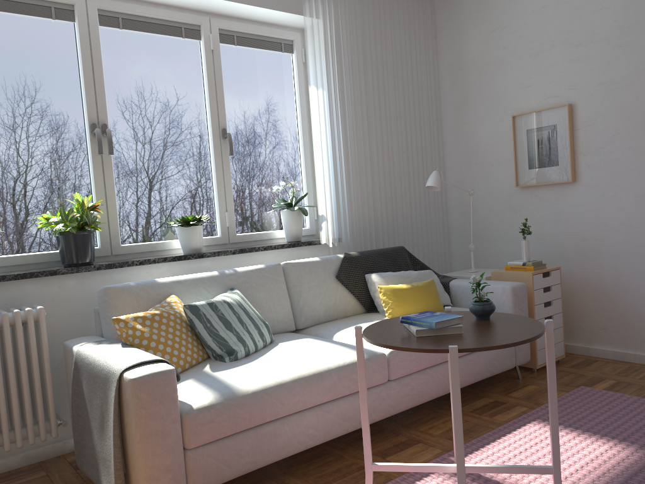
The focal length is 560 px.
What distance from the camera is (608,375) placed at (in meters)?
3.40

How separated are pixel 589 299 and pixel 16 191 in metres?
3.60

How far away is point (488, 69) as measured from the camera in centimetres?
425

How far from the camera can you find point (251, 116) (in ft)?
12.5

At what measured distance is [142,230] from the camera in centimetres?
334

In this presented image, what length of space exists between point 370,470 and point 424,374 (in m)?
0.87

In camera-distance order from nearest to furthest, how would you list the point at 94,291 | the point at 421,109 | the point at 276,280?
the point at 94,291, the point at 276,280, the point at 421,109

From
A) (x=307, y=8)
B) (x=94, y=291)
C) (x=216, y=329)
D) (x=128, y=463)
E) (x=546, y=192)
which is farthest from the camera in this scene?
(x=546, y=192)

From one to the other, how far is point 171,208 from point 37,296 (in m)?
0.97

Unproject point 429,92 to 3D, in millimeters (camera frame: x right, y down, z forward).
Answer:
(846, -1258, 4427)

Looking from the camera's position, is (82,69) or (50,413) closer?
(50,413)

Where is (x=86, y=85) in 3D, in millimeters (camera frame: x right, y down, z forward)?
(-1313, -925, 3108)

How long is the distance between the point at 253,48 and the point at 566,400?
2.93 m

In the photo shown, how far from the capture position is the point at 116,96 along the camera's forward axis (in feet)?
10.7

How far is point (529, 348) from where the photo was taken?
11.2 feet

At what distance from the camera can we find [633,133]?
3486 mm

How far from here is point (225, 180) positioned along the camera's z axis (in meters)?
3.64

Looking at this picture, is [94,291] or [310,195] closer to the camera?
[94,291]

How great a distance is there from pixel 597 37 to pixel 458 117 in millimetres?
1172

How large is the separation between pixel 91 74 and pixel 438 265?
2839 mm

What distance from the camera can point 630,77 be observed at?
3.47 metres

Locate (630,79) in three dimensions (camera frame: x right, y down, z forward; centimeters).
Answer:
(191, -107, 347)

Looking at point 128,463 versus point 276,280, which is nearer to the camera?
point 128,463
